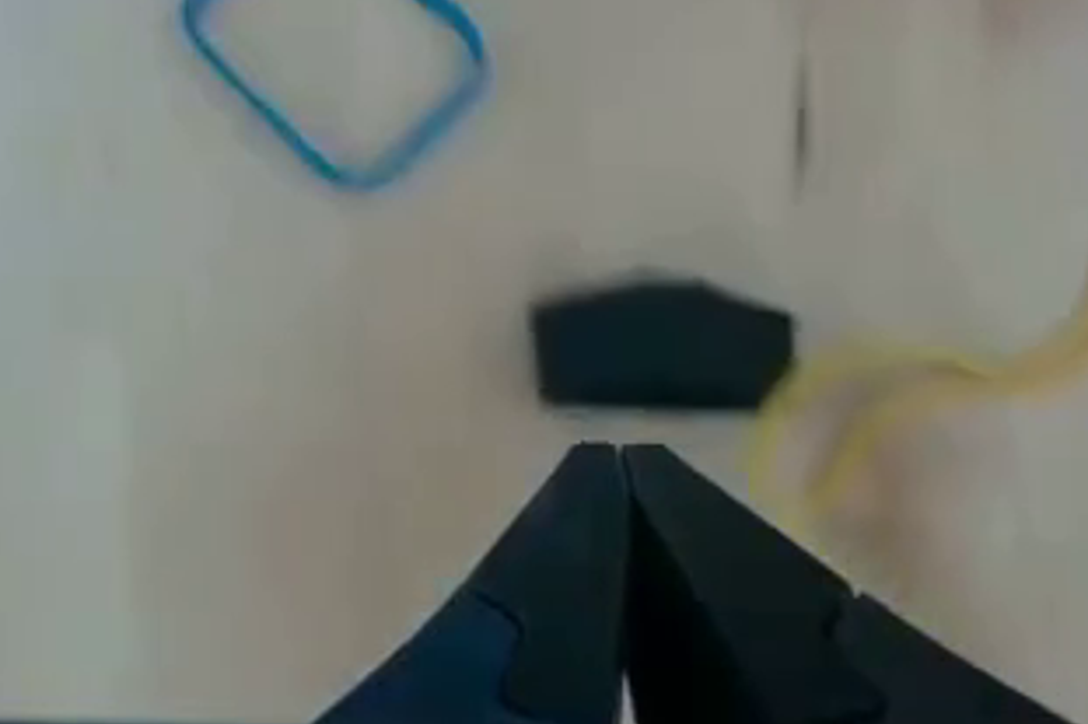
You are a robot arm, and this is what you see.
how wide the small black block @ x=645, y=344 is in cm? 2.6 cm
